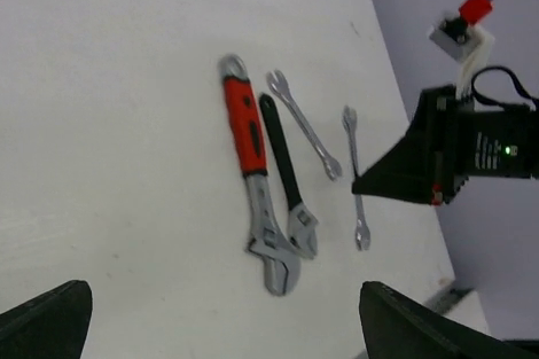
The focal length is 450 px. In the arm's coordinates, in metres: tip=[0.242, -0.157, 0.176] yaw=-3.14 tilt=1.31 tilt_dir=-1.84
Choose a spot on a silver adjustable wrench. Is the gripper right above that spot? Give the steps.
Silver adjustable wrench: pixel (267, 243)
Spot straight below the gripper: (17, 333)
Gap right in the image ~ 0.213 m
Gap up in the image ~ 0.101 m
Image right, in the arm's axes = (cos(yaw), sin(yaw)) = (cos(-3.14), sin(-3.14)) = (-1.000, -0.002)
Image up, in the arm's axes = (-sin(yaw), cos(yaw)) = (0.002, -1.000)
Move = gap right * image right + gap up * image up = 0.213 * (-1.000, -0.002) + 0.101 * (0.002, -1.000) = (-0.213, -0.101) m
Goal = tip + move = (0.242, -0.157) + (-0.213, -0.101) = (0.029, -0.258) m
Length of the move = sqrt((-0.213)**2 + (-0.101)**2) = 0.236 m
Lined up (within 0.02 m)? 0.236 >= 0.02, so no
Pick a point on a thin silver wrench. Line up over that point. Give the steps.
Thin silver wrench: pixel (275, 79)
Spot straight below the gripper: (17, 333)
Gap right in the image ~ 0.237 m
Gap up in the image ~ 0.307 m
Image right, in the arm's axes = (cos(yaw), sin(yaw)) = (cos(-3.14), sin(-3.14)) = (-1.000, -0.002)
Image up, in the arm's axes = (-sin(yaw), cos(yaw)) = (0.002, -1.000)
Move = gap right * image right + gap up * image up = 0.237 * (-1.000, -0.002) + 0.307 * (0.002, -1.000) = (-0.236, -0.307) m
Goal = tip + move = (0.242, -0.157) + (-0.236, -0.307) = (0.006, -0.464) m
Length of the move = sqrt((-0.236)**2 + (-0.307)**2) = 0.387 m
Lined up already (within 0.02 m)? 0.387 >= 0.02, so no
